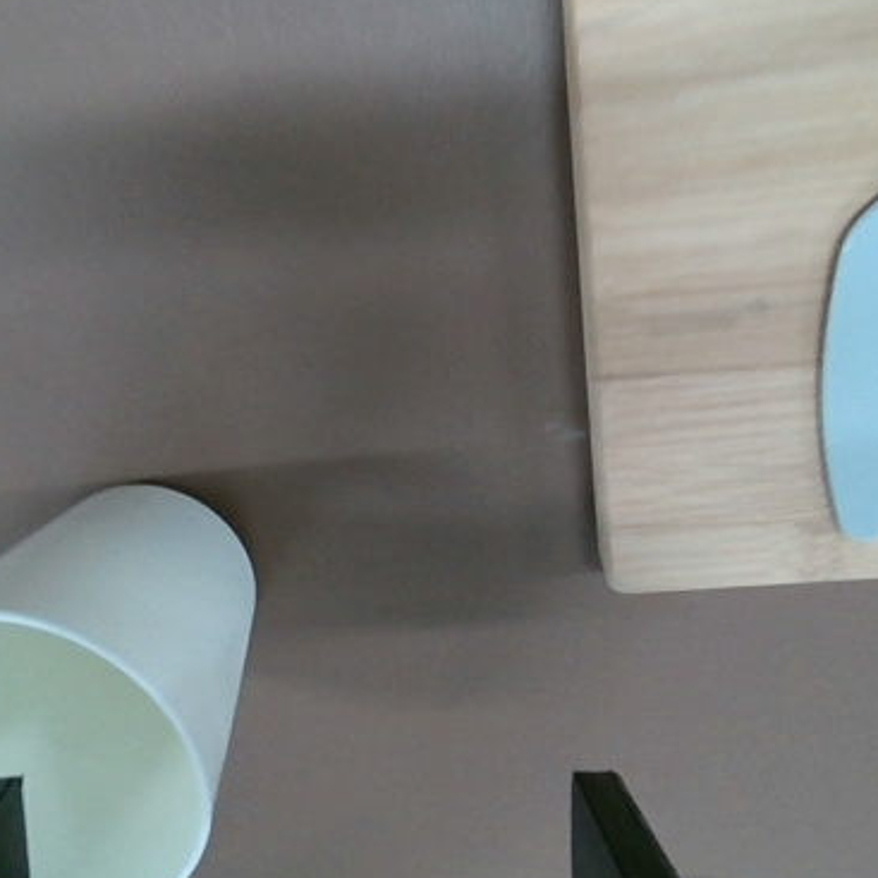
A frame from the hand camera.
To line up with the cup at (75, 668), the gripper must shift left.
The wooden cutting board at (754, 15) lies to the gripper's right.
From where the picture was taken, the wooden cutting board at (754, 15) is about 6.9 in away.
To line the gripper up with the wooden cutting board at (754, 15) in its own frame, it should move 3.4 in right and 5.5 in up.
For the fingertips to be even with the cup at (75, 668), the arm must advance 2.6 in.
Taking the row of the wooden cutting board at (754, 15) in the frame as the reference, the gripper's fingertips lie below it.
